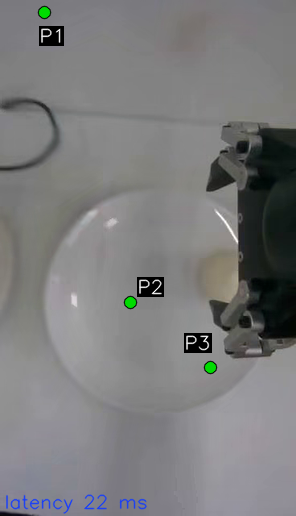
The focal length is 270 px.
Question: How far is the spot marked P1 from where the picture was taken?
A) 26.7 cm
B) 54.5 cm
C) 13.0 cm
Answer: B

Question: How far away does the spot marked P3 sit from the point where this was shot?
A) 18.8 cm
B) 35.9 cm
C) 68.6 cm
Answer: B

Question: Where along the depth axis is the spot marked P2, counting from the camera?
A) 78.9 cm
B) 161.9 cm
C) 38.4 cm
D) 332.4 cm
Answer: C

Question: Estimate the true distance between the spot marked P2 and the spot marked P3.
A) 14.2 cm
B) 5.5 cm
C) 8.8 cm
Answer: A

